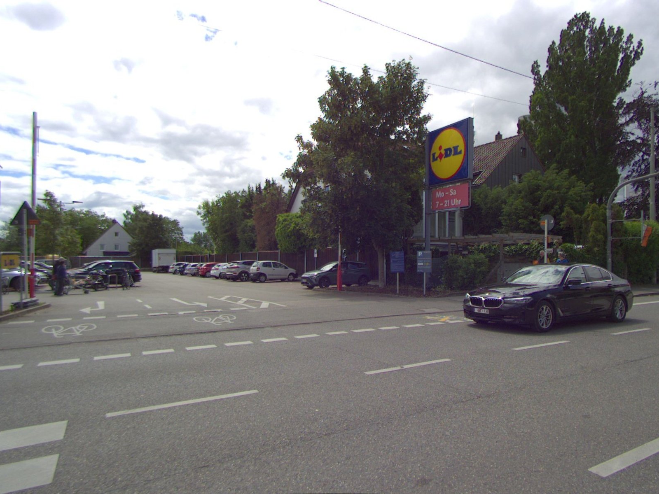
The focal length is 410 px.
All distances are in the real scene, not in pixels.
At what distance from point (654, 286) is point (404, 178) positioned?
1335 cm

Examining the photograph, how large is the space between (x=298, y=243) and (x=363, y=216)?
47.0ft

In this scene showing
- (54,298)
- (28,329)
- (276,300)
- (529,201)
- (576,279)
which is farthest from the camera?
(529,201)

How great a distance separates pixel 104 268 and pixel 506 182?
25.8 meters

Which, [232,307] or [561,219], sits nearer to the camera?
[232,307]

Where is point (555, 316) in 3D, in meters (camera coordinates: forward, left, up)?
(8.97, -5.06, -1.50)

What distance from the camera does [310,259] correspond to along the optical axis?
31498mm

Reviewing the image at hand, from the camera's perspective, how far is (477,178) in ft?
103

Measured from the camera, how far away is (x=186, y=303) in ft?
44.5

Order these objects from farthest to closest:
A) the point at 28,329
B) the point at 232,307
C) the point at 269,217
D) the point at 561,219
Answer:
the point at 269,217 → the point at 561,219 → the point at 232,307 → the point at 28,329

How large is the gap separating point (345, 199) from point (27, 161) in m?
11.5

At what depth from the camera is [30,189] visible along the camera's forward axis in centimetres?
1354

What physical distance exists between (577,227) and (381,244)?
11181mm

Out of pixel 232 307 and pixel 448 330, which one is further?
pixel 232 307

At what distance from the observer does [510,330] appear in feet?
27.4

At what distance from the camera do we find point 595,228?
20.4 m

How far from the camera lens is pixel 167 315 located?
10417 millimetres

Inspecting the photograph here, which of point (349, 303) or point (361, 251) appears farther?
point (361, 251)

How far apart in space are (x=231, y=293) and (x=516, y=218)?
1745 centimetres

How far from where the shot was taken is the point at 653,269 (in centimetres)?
2368

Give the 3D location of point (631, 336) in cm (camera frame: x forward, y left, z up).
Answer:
(760, -575, -164)

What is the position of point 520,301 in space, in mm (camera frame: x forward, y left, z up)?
(8876, -4220, -1159)

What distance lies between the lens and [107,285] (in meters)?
23.2
